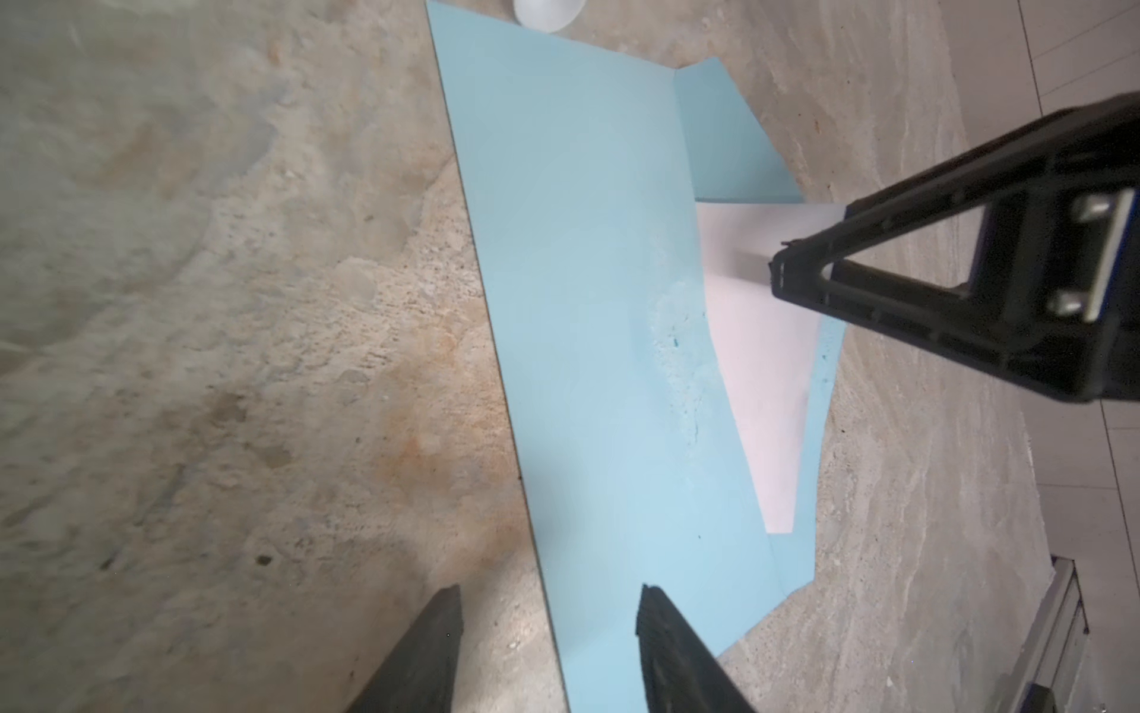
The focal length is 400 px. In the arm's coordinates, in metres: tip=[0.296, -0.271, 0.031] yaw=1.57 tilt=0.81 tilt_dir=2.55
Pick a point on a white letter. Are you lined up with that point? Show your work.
White letter: pixel (759, 370)
Going straight down, the gripper lands at: (504, 583)
Error right in the picture ≈ 0.127 m
Error up in the picture ≈ 0.070 m
Picture right, in the arm's axes = (cos(yaw), sin(yaw)) = (cos(1.57), sin(1.57)) = (0.001, 1.000)
Picture up, in the arm's axes = (-sin(yaw), cos(yaw)) = (-1.000, 0.001)
Move = error right × picture right + error up × picture up = 0.127 × (0.001, 1.000) + 0.070 × (-1.000, 0.001) = (-0.070, 0.127) m
Target = tip + move = (0.296, -0.271) + (-0.070, 0.127) = (0.226, -0.144) m
Distance to move = √((-0.070)² + 0.127²) = 0.145 m
Lined up (within 0.02 m)? 0.145 ≥ 0.02, so no
